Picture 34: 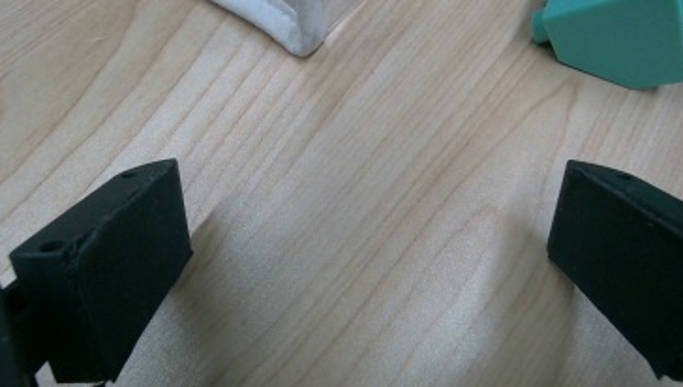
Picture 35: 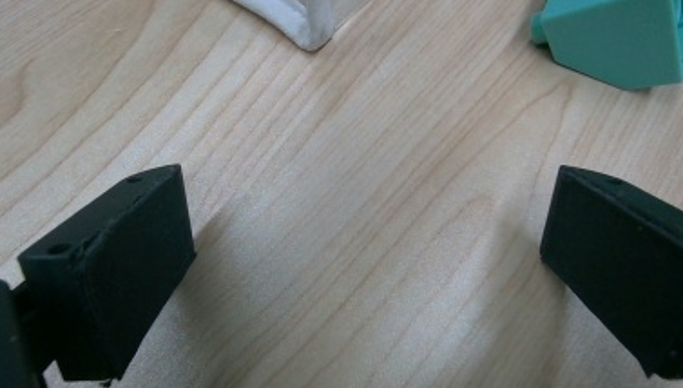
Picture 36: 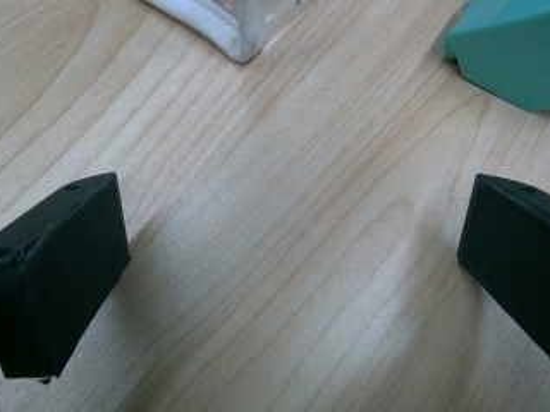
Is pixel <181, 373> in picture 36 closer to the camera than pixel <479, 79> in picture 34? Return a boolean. true
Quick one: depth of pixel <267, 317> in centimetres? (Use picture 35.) around 9.2 cm
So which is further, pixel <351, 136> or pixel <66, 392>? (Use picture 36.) pixel <351, 136>
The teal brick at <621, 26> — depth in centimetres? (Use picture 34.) around 10.3 cm
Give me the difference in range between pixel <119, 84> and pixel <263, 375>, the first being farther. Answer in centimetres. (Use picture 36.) around 3.1 cm
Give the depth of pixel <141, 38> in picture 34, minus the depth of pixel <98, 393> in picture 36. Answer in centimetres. 3.8 cm
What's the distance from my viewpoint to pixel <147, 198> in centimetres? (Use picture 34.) around 7.5 cm
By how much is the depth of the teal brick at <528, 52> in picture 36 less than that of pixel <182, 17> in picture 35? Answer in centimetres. 2.4 cm
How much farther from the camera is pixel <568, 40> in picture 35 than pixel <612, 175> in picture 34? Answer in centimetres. 4.1 cm
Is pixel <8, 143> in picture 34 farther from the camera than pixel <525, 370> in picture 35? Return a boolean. true
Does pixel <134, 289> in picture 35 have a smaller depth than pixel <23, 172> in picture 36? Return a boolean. true
